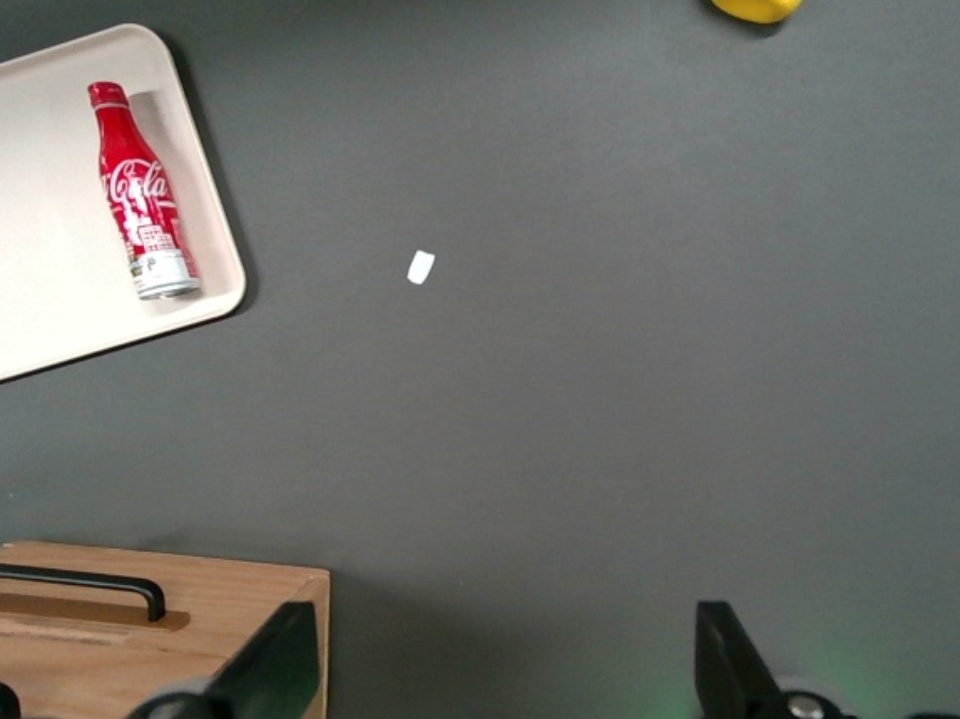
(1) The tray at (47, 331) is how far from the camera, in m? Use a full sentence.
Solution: The estimated depth of the tray at (47, 331) from the camera is 0.623 m.
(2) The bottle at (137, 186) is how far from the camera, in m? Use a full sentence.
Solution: The estimated depth of the bottle at (137, 186) from the camera is 0.562 m.
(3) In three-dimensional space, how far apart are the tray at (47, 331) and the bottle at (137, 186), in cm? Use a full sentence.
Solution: The real-world distance between the tray at (47, 331) and the bottle at (137, 186) is approximately 18.7 cm.
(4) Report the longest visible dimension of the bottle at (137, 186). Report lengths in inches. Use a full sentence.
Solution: In real life, the bottle at (137, 186) is about 7.4 in long.
